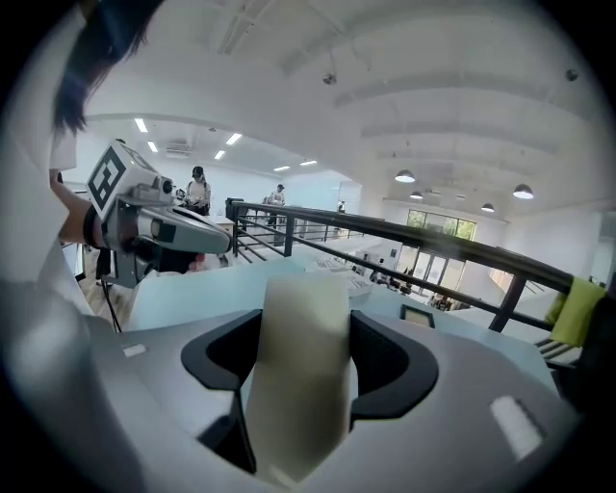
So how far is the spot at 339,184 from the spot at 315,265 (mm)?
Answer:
5022 millimetres
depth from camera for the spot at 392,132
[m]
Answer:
2.933 metres
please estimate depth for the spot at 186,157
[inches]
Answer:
155.1 inches
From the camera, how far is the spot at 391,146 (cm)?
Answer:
351.3 centimetres
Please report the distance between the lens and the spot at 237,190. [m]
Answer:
5.265 metres
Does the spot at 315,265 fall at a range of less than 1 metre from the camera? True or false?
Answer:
true
